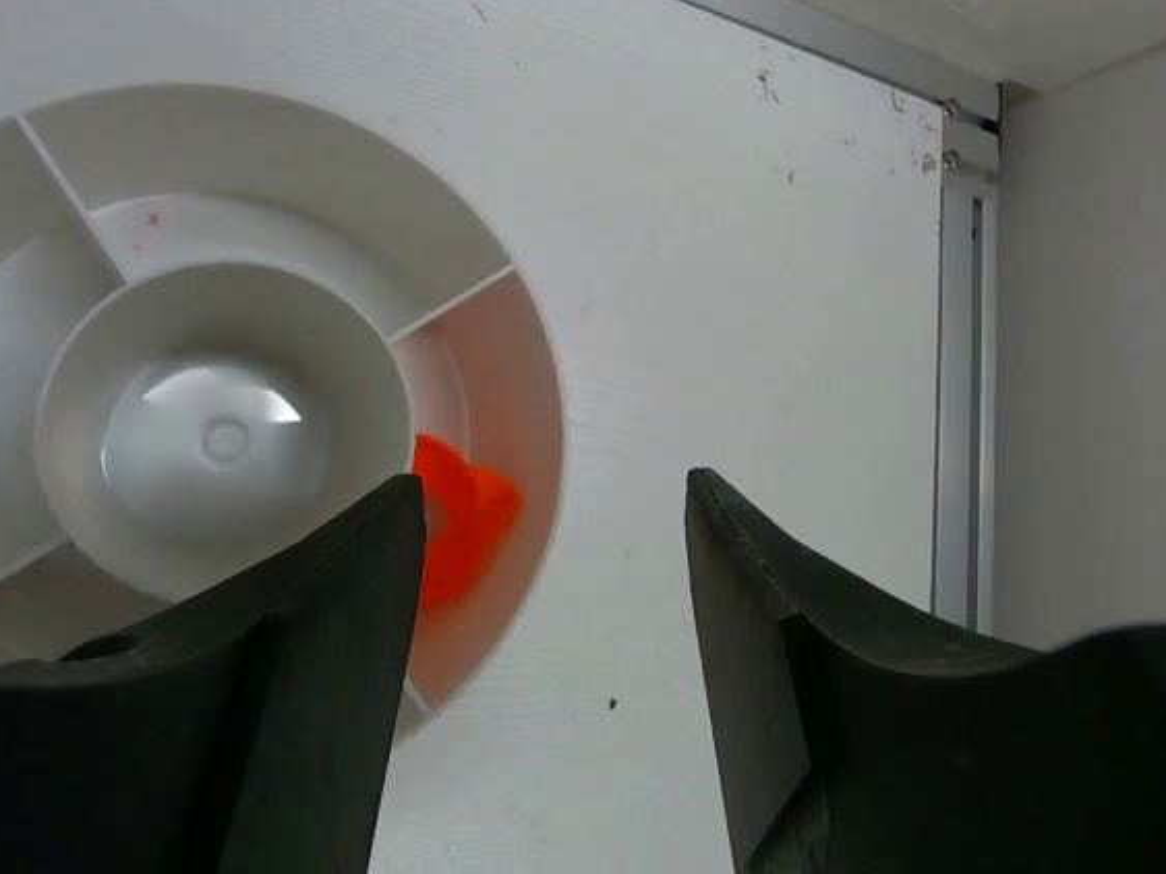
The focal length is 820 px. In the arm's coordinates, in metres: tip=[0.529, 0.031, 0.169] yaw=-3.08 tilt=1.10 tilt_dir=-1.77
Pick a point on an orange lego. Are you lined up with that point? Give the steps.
Orange lego: pixel (460, 502)
Going straight down, the gripper lands at: (452, 498)
Error right in the image: about 0.002 m
Error up in the image: about -0.001 m
Image right, in the arm's axes = (cos(yaw), sin(yaw)) = (cos(-3.08), sin(-3.08)) = (-0.998, -0.062)
Image up, in the arm's axes = (-sin(yaw), cos(yaw)) = (0.062, -0.998)
Move = error right * image right + error up * image up = 0.002 * (-0.998, -0.062) + (-0.001) * (0.062, -0.998) = (-0.002, 0.001) m
Target = tip + move = (0.529, 0.031) + (-0.002, 0.001) = (0.527, 0.032) m
Length of the move = sqrt((-0.002)^2 + 0.001^2) = 0.002 m
Lined up (within 0.02 m)? 0.002 < 0.02, so yes
